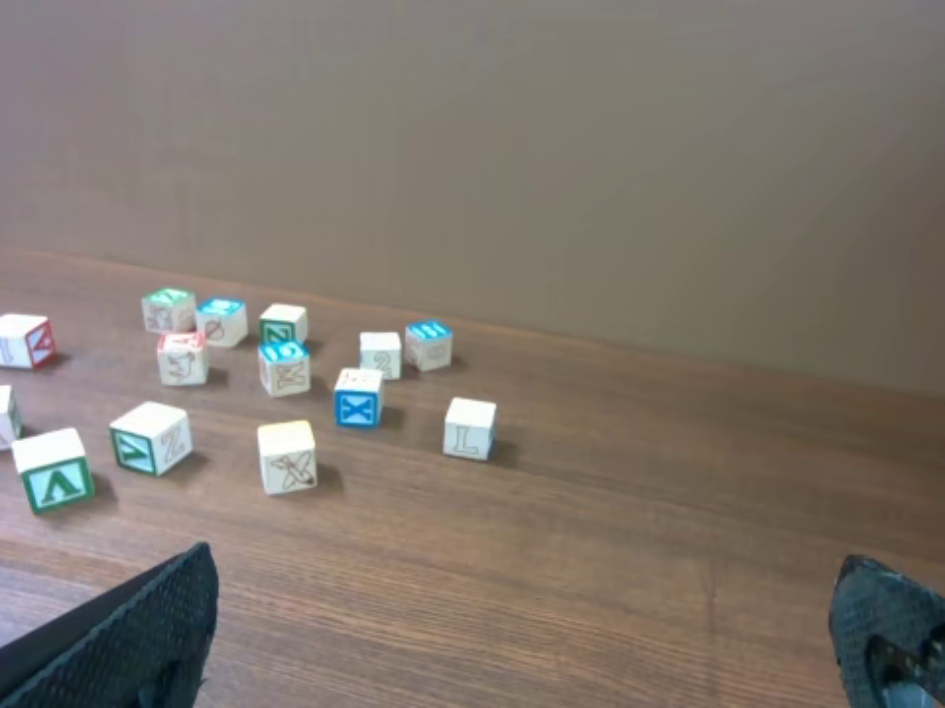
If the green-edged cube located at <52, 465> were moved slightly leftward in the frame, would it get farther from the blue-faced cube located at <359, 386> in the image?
yes
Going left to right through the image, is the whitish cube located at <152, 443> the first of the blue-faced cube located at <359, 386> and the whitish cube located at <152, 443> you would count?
yes
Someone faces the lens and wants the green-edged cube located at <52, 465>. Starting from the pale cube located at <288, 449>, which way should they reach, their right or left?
right
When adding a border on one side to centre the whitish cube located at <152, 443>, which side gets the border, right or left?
left
